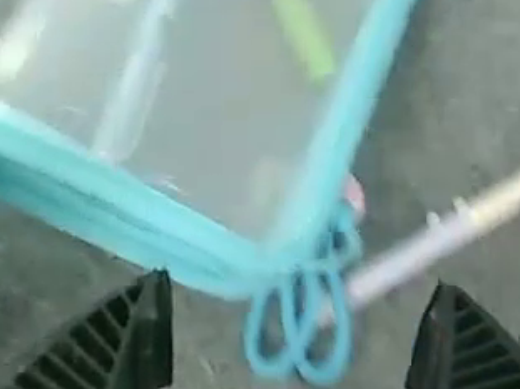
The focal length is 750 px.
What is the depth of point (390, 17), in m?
0.320
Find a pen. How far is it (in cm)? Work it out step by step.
Pixel: (492, 204)
Edge pixels: (461, 199), (483, 236)
Span in pixels = √((483 - 461)² + (236 - 199)²) = 43 px
Physical span ≈ 1.8 cm
Depth = focal length · physical span / span in pixels = 750 · 1.8 / 43 = 31.4 cm
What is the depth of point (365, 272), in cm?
30.6
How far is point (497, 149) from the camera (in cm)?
32.1
